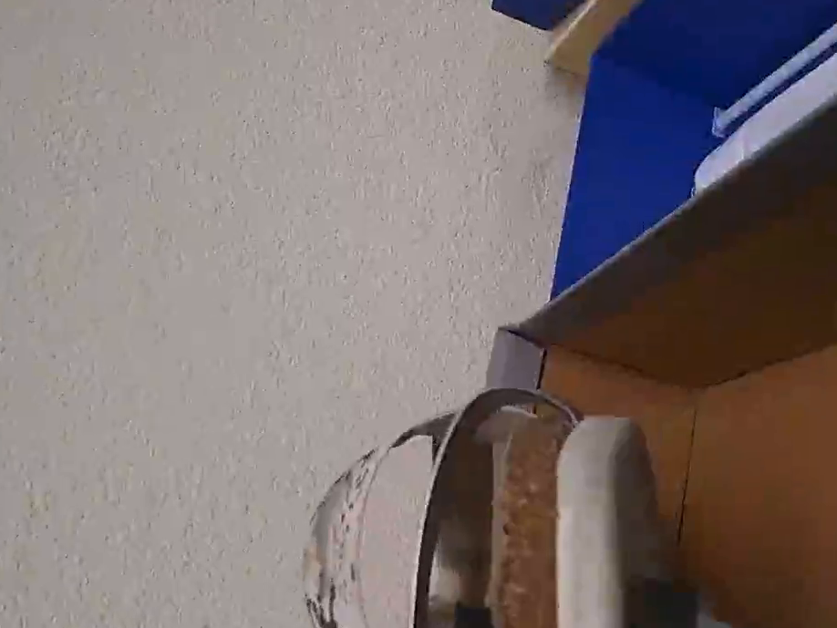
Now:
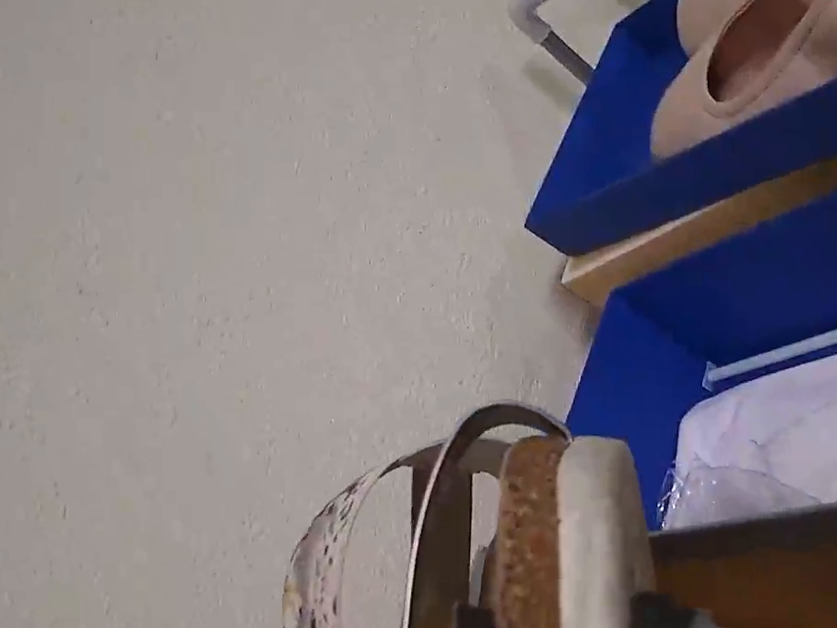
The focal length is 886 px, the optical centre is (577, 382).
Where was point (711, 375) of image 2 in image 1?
[719, 122]
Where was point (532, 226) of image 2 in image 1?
[500, 5]
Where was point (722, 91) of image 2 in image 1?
out of view
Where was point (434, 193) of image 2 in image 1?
[399, 3]
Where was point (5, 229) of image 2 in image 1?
out of view
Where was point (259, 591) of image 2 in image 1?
[295, 416]
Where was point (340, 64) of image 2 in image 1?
out of view
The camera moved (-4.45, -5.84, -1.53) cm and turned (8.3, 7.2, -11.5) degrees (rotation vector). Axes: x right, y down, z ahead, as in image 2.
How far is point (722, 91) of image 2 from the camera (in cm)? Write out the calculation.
In image 1: out of view, so can't triangulate
Depth ≈ 41.5 cm
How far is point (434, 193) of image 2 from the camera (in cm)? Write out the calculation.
In image 1: (399, 3)
Lens distortion: too large to triangulate
Depth ≈ 55.7 cm
